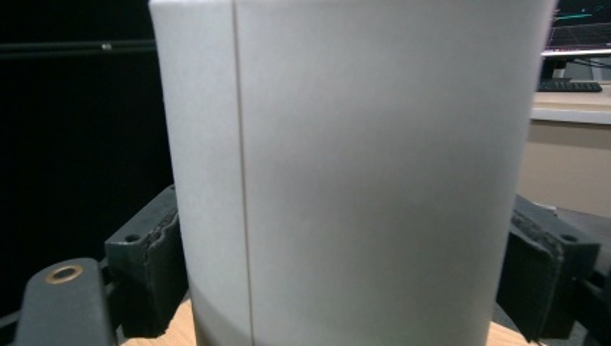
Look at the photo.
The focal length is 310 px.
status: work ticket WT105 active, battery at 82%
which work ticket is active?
the active work ticket is WT105.
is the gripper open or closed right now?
it's open wide, with a jaw on either side of a pale, cup-like object.
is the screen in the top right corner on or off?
on, showing something
How far back from the cup near x=353, y=173 is the surface at x=568, y=160 along the optical axis (cm)? Round it. Format: JSON
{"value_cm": 112}
Order the surface at x=49, y=118 and the surface at x=133, y=133 by distance to the camera: which is closest? Format: JSON
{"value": "surface at x=49, y=118"}
The surface at x=38, y=35 vs the surface at x=123, y=160: is the first one farther from the camera? Format: JSON
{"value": false}
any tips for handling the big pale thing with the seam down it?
squeeze it gently so the sides don't get crushed or dented.
Range to the surface at x=114, y=113 (cm)? Round it. Format: JSON
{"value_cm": 110}
